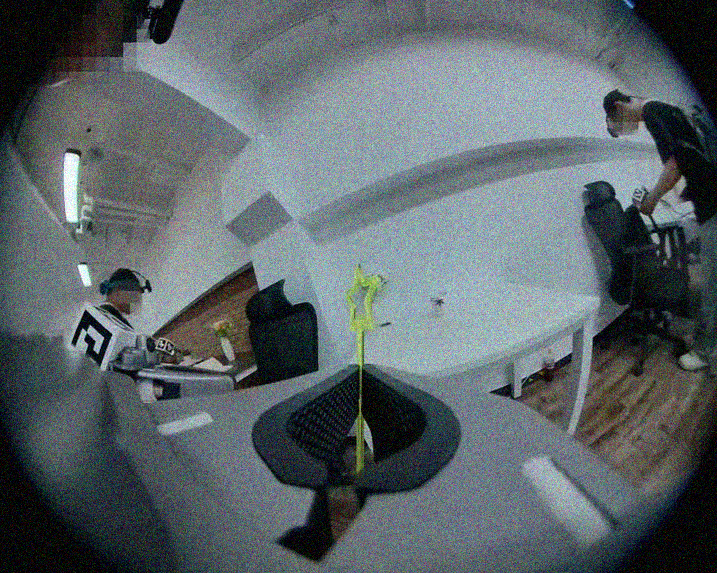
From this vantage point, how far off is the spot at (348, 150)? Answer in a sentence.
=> Along the camera's viewing axis, the spot at (348, 150) is 32 inches out.
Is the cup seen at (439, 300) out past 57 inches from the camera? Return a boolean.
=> False
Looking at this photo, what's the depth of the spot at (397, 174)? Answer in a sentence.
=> In camera coordinates, the spot at (397, 174) has a depth of 30 inches.
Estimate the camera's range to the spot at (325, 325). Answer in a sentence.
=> From the viewpoint of this photo, the spot at (325, 325) is 34 inches away.
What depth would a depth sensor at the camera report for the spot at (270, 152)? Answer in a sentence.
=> The camera is separated from the spot at (270, 152) by 33 inches.
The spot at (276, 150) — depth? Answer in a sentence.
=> From where the picture was taken, the spot at (276, 150) is about 36 inches away.
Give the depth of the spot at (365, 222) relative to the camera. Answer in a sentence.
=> The camera's distance to the spot at (365, 222) comes out to 38 inches.
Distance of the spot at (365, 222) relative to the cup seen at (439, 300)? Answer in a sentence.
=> The Euclidean distance from the cup seen at (439, 300) to the spot at (365, 222) measures 24 inches.
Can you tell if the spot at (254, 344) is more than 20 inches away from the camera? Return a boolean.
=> True
